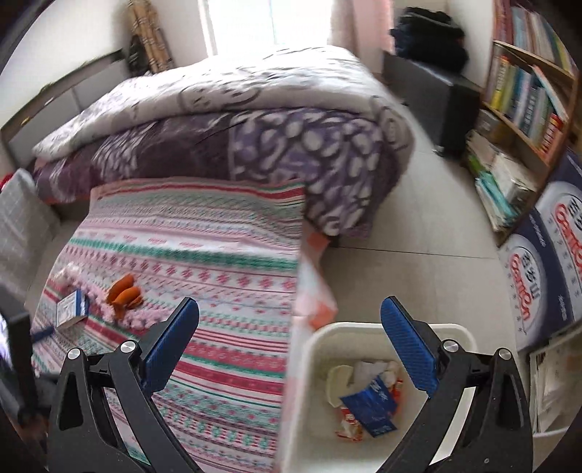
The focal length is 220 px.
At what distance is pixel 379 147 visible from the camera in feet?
1.25

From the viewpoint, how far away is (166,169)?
0.43 meters

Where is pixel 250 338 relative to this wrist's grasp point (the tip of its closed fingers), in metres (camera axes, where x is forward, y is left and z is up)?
(0.108, 0.047, -0.079)

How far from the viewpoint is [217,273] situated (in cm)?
28.8

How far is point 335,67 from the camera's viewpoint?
45.5 centimetres

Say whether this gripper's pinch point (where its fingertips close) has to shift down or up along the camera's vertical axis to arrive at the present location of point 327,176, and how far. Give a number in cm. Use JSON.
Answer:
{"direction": "up", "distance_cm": 13.9}

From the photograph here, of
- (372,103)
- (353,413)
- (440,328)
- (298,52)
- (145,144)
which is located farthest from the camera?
(298,52)

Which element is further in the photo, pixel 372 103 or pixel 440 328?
pixel 372 103

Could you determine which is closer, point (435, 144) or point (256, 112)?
point (256, 112)

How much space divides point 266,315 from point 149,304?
0.18 m

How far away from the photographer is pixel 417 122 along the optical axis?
1.11 meters

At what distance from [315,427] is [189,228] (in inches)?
17.23

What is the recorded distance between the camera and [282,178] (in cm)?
39.9

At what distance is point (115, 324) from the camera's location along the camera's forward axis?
0.25 m

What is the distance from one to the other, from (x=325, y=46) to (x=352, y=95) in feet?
4.11

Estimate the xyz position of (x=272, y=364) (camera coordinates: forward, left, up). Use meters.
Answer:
(0.216, 0.020, -0.138)

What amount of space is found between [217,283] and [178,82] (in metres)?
0.60

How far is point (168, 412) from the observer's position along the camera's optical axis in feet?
0.58

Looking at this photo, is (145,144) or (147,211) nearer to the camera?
(147,211)

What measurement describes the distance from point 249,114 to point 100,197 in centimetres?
48.8

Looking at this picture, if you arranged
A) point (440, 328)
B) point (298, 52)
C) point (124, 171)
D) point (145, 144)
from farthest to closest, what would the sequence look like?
point (298, 52) → point (124, 171) → point (145, 144) → point (440, 328)

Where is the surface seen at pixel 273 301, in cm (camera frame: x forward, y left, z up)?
(26.2, 2.1, -7.6)

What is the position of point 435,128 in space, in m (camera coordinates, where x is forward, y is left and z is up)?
(0.835, -0.710, 0.538)

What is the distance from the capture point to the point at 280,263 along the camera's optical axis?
28.7 cm

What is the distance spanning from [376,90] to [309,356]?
0.52 meters

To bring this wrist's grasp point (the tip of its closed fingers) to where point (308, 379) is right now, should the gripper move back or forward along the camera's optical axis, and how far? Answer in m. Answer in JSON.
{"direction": "forward", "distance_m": 0.077}

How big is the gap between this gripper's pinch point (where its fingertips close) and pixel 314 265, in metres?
0.25
